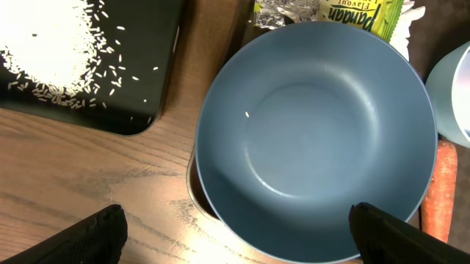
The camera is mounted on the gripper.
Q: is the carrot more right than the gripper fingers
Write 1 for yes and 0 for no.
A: 1
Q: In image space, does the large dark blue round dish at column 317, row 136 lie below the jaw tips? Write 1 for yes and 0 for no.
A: 0.
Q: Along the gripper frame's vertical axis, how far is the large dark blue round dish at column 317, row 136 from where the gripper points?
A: Shift 3.8 cm down.
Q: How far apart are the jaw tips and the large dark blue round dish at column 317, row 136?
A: Around 17.1 cm, I'd say.
